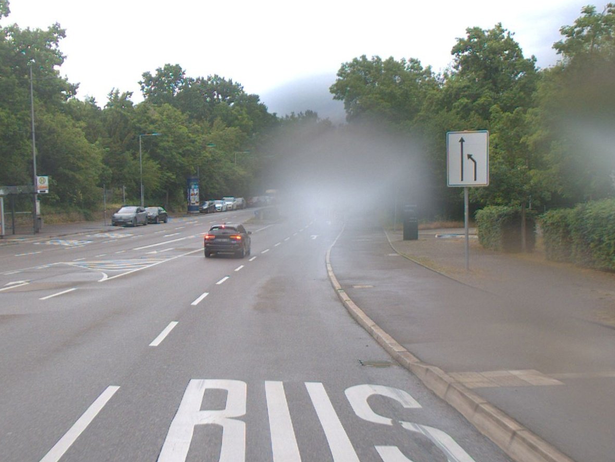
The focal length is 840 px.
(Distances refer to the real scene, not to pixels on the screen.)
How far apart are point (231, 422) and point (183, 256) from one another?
3097 centimetres

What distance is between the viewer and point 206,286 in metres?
22.9

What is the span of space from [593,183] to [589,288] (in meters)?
7.49

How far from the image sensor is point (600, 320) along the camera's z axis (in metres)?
13.1

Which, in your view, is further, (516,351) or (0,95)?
(0,95)

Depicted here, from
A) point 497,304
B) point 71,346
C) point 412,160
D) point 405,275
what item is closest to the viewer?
point 71,346

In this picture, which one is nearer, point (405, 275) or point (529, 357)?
point (529, 357)

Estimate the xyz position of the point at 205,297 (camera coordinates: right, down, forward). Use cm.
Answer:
(-240, 149, 1971)

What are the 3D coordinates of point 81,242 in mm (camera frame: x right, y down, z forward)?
(-12964, 635, 47638)

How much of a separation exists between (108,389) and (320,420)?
7.67 feet

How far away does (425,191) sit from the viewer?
2605 inches

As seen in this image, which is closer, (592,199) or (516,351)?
(516,351)

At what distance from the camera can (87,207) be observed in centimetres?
7540

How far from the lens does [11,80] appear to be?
172ft

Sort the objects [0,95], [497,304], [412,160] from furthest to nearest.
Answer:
[412,160] → [0,95] → [497,304]

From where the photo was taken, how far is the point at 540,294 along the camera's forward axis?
61.3ft

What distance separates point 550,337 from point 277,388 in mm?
4878

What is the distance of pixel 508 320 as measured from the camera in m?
14.2

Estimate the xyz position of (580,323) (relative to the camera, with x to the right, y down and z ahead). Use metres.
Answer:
(4.19, 1.36, 13.31)

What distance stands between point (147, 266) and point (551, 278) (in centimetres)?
1478

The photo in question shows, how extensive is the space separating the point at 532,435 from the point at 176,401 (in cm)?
324

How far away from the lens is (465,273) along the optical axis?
2556 cm

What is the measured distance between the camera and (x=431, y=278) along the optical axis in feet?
81.0
